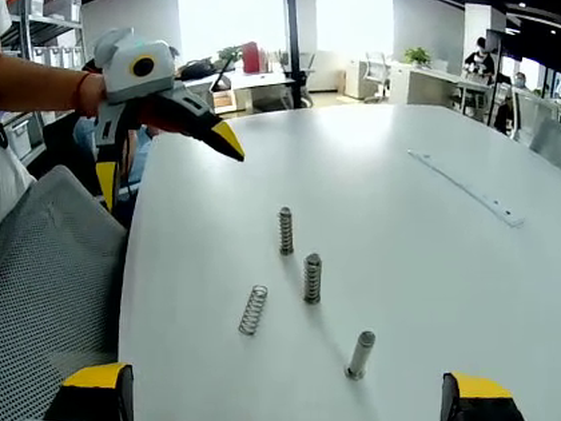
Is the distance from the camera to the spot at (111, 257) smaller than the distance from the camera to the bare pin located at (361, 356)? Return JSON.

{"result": false}

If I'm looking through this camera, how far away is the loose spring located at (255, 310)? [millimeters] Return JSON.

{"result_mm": 259}

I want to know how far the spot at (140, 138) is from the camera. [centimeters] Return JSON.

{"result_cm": 115.9}

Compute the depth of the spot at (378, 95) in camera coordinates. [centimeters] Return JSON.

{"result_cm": 429.0}

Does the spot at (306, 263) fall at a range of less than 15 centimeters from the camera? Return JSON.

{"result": false}

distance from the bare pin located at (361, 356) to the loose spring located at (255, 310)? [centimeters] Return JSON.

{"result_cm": 11.7}

